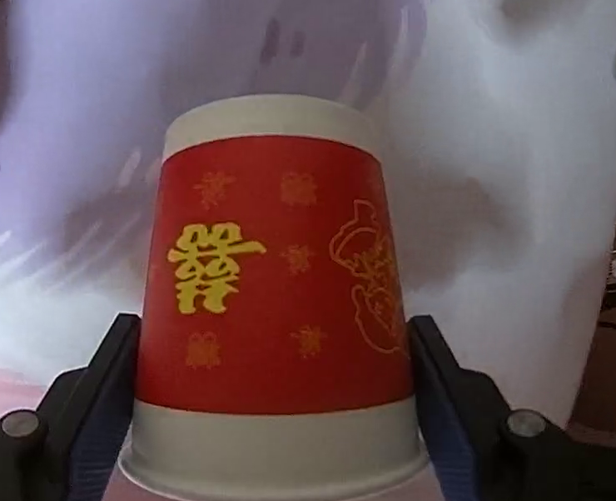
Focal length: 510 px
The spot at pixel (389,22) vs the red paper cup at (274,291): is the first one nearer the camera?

no

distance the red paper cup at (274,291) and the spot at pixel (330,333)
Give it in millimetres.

12 millimetres

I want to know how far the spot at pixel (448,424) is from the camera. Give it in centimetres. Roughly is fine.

9 centimetres

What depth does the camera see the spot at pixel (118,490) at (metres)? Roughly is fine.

0.15 metres

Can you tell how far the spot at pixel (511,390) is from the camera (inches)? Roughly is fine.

7 inches

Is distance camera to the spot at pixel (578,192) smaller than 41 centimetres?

yes

